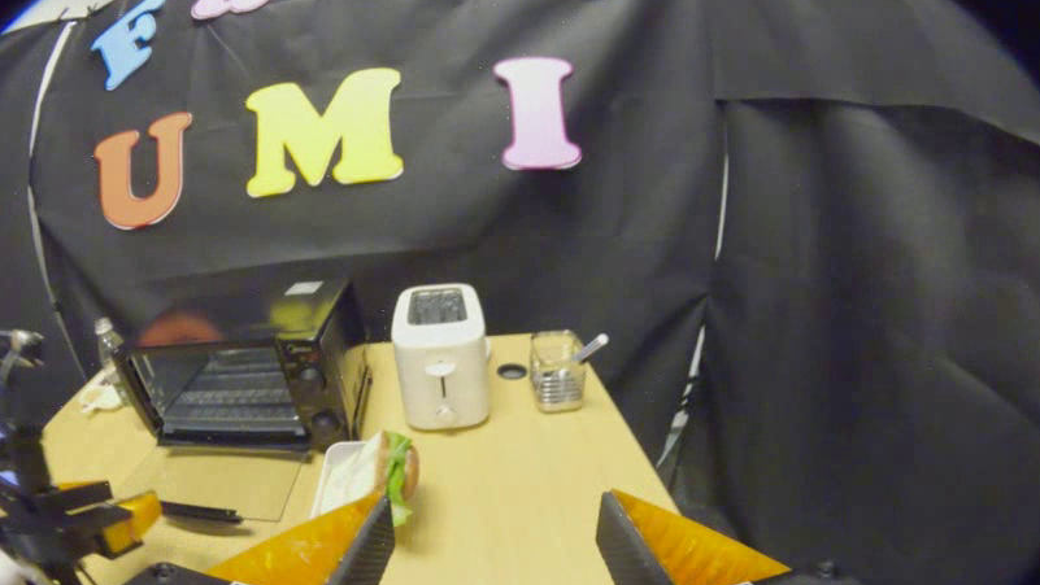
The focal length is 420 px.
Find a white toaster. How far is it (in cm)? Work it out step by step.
Position in the image: (440, 340)
Endpoints: (396, 363), (488, 349)
Span in the image = √((488 − 396)² + (363 − 349)²) = 93 px
Physical span ≈ 12.2 cm
Depth = focal length × physical span ÷ span in the image = 420 × 12.2 ÷ 93 = 55.1 cm
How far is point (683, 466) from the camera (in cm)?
107.9
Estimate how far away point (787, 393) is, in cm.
67.8
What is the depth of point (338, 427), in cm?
51.7
